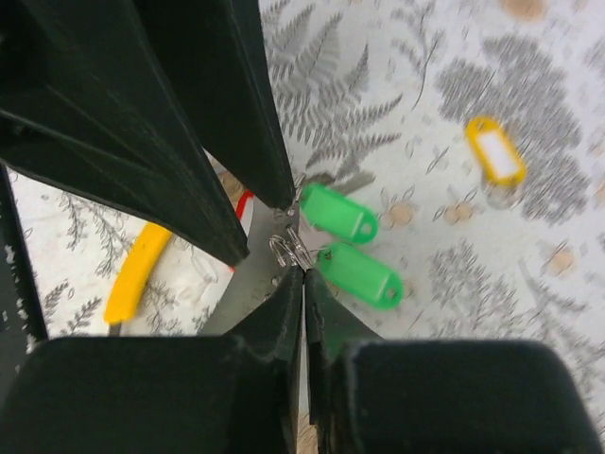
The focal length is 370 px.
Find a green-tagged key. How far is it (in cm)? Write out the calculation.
Location: (328, 210)
Opposite edges: (329, 232), (346, 198)
Size in the image = √((346 − 329)² + (232 − 198)²) = 38 px
Actual size ≈ 2.0 cm
Depth = focal length × actual size / size in the image = 370 × 2.0 / 38 = 19.5 cm
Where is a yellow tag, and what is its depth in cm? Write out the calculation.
Location: (498, 156)
Opposite edges: (478, 159), (512, 144)
Size in the image = √((512 − 478)² + (159 − 144)²) = 37 px
Actual size ≈ 2.3 cm
Depth = focal length × actual size / size in the image = 370 × 2.3 / 37 = 23.0 cm
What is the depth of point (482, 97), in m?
0.232
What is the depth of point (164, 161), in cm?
9.0
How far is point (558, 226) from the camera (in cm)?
21.1
